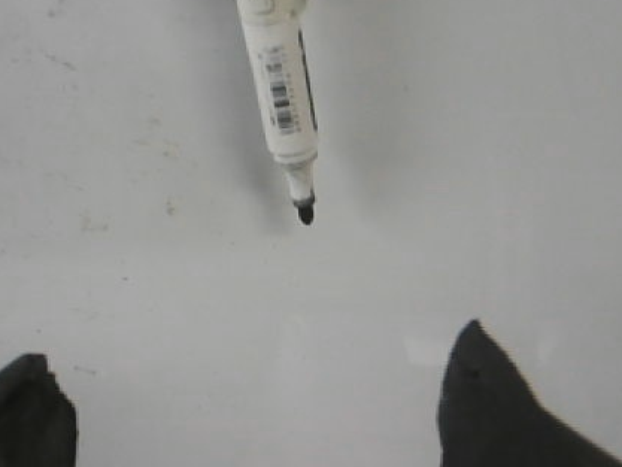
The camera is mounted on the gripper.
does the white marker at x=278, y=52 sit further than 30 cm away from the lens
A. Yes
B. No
B. No

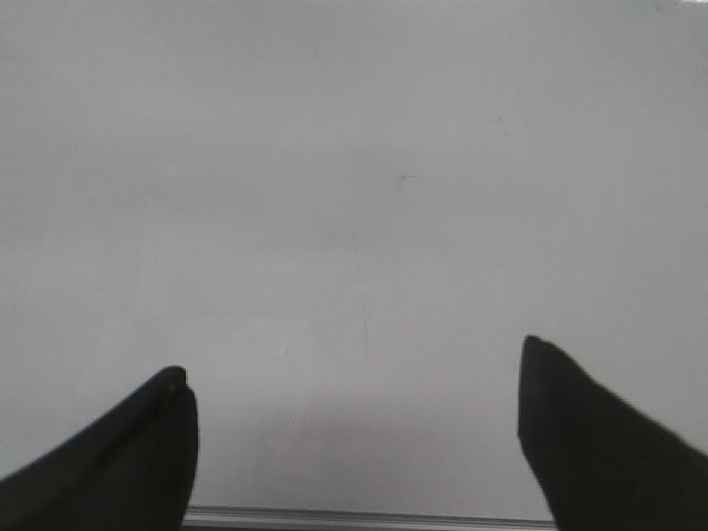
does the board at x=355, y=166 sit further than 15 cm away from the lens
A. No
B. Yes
B. Yes

